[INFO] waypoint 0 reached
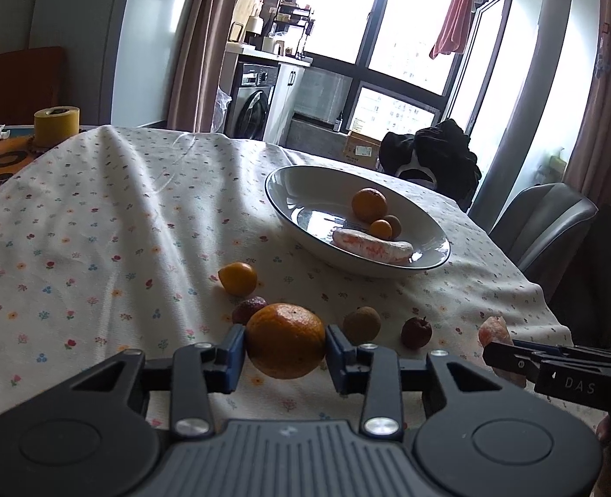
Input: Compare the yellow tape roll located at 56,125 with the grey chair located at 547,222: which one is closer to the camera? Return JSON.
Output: {"value": "yellow tape roll"}
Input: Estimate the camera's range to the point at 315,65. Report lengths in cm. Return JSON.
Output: {"value_cm": 265.1}
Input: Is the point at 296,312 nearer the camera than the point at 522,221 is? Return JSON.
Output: {"value": true}
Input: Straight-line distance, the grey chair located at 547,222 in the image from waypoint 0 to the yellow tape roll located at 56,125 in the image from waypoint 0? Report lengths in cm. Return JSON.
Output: {"value_cm": 144.1}
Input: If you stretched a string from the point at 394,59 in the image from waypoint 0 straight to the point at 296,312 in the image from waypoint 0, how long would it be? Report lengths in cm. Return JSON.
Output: {"value_cm": 298.1}
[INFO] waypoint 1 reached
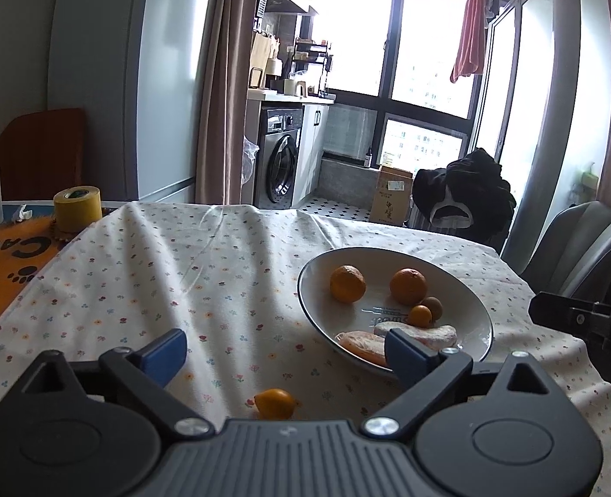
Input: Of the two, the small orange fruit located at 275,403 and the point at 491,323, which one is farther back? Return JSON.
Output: {"value": "point at 491,323"}
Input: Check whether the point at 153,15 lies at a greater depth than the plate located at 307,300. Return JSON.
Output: {"value": true}
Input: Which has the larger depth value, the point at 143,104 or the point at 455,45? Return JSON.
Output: {"value": "point at 455,45"}
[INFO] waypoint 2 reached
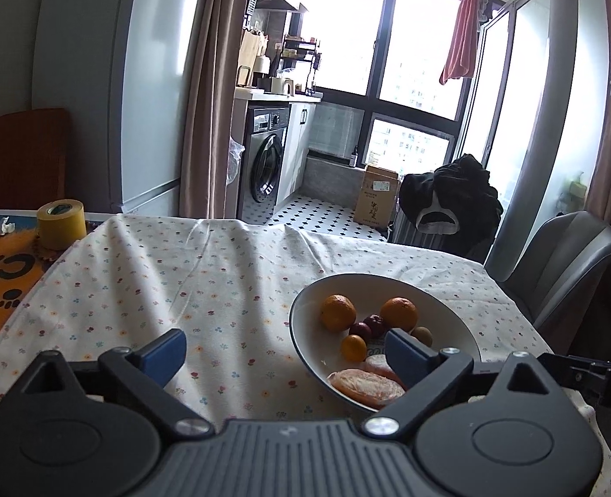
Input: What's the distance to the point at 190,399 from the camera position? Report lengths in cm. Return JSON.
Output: {"value_cm": 23.2}
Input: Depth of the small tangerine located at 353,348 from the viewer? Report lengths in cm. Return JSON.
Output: {"value_cm": 30.8}
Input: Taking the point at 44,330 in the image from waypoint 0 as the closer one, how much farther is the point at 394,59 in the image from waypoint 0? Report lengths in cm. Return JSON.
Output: {"value_cm": 230.0}
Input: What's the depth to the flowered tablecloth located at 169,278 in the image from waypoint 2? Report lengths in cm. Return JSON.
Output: {"value_cm": 37.9}
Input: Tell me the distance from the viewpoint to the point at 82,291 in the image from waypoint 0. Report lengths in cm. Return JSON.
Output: {"value_cm": 18.7}
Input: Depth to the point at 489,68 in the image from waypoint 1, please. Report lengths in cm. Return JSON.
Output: {"value_cm": 201.1}
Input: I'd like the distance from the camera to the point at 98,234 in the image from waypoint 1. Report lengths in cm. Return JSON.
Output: {"value_cm": 38.2}
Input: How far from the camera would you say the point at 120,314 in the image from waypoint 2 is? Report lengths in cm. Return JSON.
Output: {"value_cm": 30.4}
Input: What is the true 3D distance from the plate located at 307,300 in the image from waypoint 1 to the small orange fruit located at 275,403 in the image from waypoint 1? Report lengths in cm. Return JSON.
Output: {"value_cm": 11.5}
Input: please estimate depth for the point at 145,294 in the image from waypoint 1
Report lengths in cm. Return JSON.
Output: {"value_cm": 30.7}
